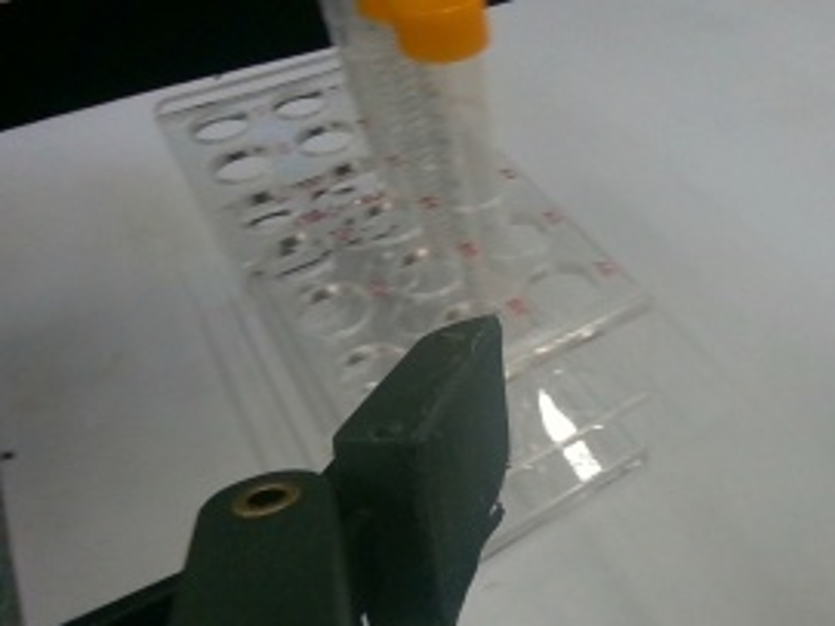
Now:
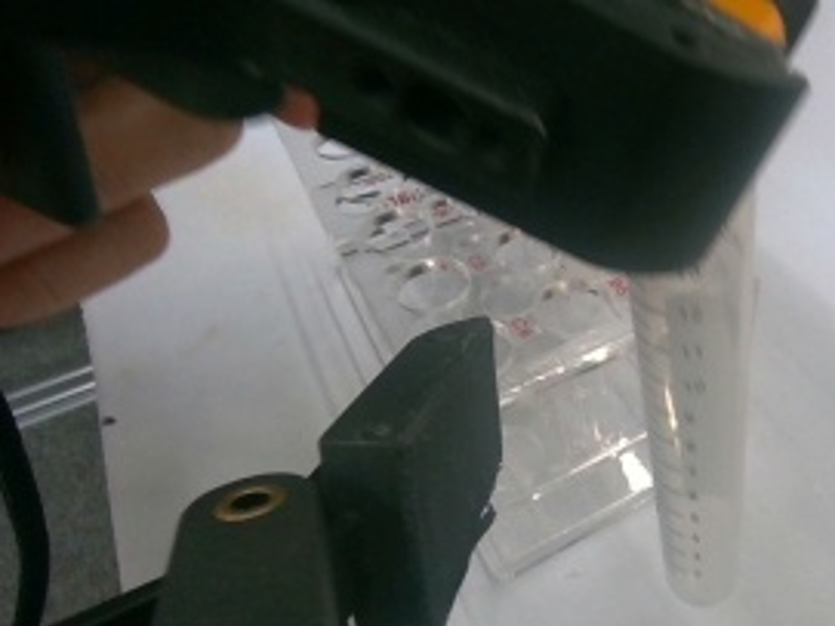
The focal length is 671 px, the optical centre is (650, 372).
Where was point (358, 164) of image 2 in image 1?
[256, 189]
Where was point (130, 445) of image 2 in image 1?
[32, 479]
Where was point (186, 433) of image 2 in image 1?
[93, 464]
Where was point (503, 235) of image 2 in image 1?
[408, 257]
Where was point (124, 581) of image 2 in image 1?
[27, 622]
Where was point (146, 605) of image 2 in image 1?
on the gripper
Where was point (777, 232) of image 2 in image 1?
[696, 237]
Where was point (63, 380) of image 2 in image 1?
out of view
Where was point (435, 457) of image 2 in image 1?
on the gripper
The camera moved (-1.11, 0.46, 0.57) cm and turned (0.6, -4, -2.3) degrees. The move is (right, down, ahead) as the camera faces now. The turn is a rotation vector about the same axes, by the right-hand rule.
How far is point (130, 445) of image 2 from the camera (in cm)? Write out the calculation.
In image 1: (32, 479)
Lens distortion: small
With the camera's turn undone = (32, 479) rotated by (-0.6, 4, 2.3) degrees = (109, 457)
Shift in x = 109 − 130 = -21 px
Pixels from centre = 109 − 650 = -541 px
Depth = (focal length × move right − pixels from centre × move ahead) / shift = (671 × (-1.11) − (-541) × 0.57) / (-21) = (-744.81 − (-308.37)) / (-21) = -436.44 / (-21) = 20.8 cm
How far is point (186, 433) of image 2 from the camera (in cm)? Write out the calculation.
In image 1: (93, 464)
Lens distortion: small
With the camera's turn undone = (93, 464) rotated by (-0.6, 4, 2.3) degrees = (164, 446)
Shift in x = 164 − 186 = -22 px
Pixels from centre = 164 − 650 = -486 px
Depth = (focal length × move right − pixels from centre × move ahead) / shift = (671 × (-1.11) − (-486) × 0.57) / (-22) = (-744.81 − (-277.02)) / (-22) = -467.79 / (-22) = 21.3 cm
